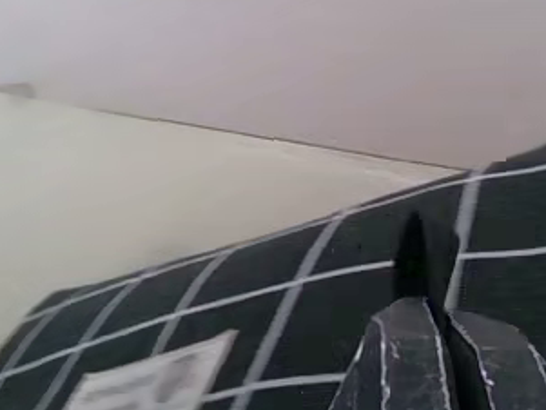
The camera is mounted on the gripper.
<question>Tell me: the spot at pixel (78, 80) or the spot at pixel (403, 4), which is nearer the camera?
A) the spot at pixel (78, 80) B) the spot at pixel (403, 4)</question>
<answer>B) the spot at pixel (403, 4)</answer>
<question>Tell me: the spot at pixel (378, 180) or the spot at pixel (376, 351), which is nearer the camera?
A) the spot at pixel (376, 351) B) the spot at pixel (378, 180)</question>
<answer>A) the spot at pixel (376, 351)</answer>
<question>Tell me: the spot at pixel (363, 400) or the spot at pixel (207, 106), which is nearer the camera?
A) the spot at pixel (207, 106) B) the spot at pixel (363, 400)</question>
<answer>B) the spot at pixel (363, 400)</answer>
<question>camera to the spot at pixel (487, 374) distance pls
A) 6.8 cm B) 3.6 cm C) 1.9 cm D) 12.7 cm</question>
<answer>A) 6.8 cm</answer>
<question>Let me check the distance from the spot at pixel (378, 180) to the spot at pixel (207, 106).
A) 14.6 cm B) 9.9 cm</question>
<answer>B) 9.9 cm</answer>
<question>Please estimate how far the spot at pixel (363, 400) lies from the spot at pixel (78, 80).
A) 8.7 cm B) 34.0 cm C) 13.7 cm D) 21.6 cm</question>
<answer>B) 34.0 cm</answer>
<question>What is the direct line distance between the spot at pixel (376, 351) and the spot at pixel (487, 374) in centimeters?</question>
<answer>1.2 cm</answer>
